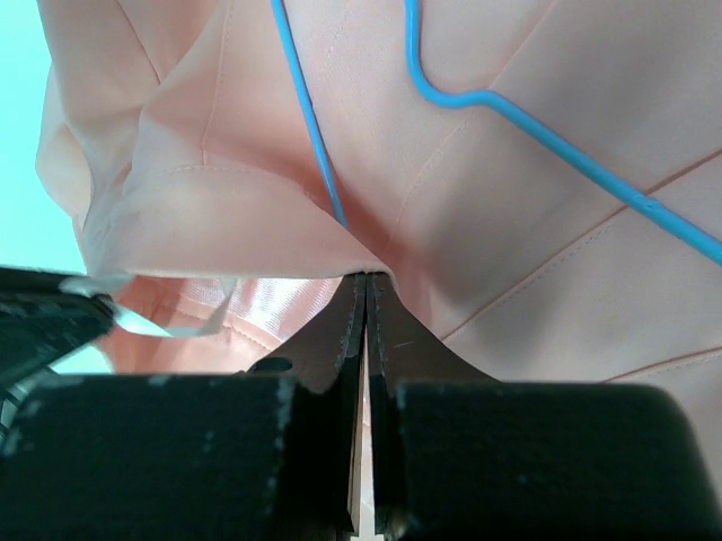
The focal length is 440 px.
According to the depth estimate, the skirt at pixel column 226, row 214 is 17 cm from the camera.
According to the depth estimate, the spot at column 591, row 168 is 12 cm from the camera.
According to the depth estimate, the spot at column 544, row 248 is 13 cm from the camera.
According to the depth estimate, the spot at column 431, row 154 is 15 cm from the camera.
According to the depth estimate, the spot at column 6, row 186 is 27 cm from the camera.
